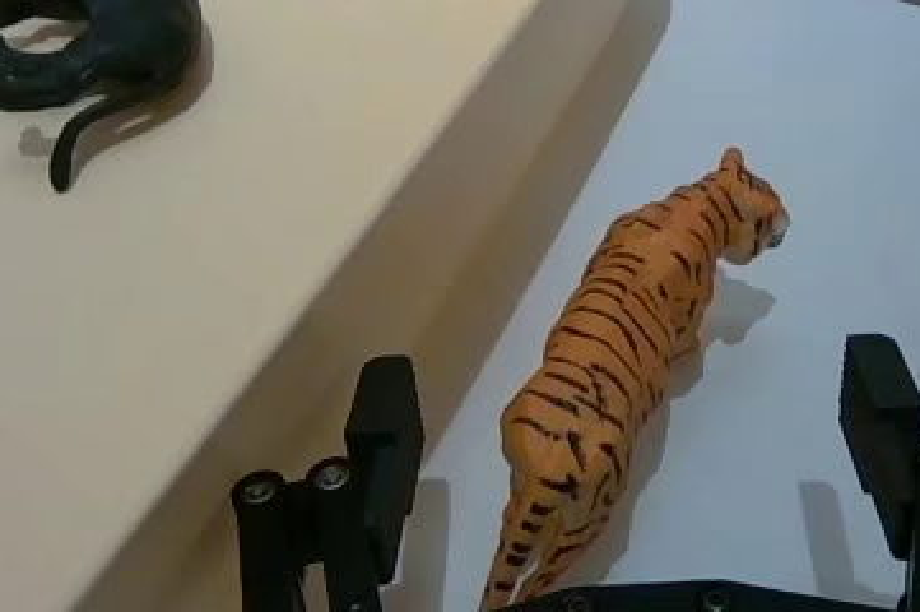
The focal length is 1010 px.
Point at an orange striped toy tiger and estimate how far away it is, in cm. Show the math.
Position in the image: (635, 314)
Endpoints: (492, 561), (743, 155)
Size in pixels = √((743 − 492)² + (561 − 155)²) = 477 px
True size ≈ 9.3 cm
Distance from the camera = focal length × true size / size in pixels = 1010 × 9.3 / 477 = 19.7 cm
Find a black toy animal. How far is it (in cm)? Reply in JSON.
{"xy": [136, 49], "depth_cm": 25.4}
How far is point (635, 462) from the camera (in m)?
0.226
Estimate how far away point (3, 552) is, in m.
0.201
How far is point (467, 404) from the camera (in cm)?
23.0
